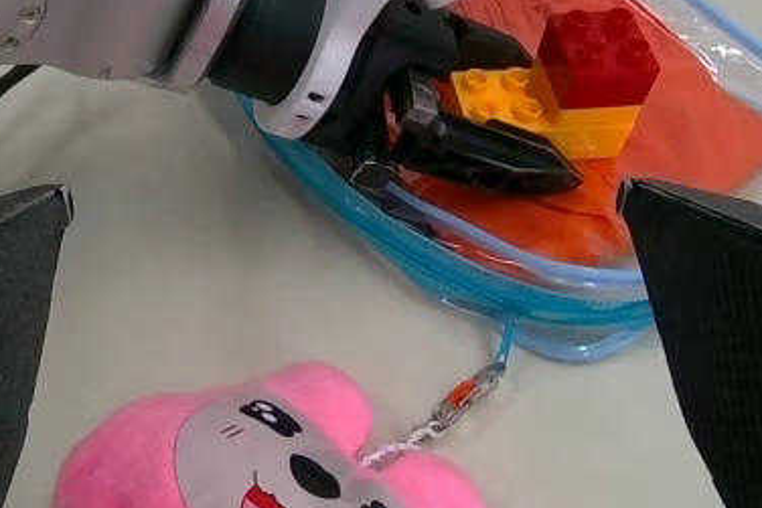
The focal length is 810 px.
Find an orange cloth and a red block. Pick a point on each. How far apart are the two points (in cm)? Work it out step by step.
Orange cloth: at (696, 136), depth ≈ 33.7 cm
Red block: at (596, 55), depth ≈ 29.5 cm
Offset in the image plane ≈ 6.4 cm
Depth offset = 33.7 − 29.5 = 4.2 cm
Total distance = √(offset in the image plane² + depth offset²) = √(6.4² + 4.2²) = 7.7 cm
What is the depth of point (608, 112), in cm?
30.5
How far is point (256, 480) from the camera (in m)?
0.17
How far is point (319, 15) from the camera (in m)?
0.25
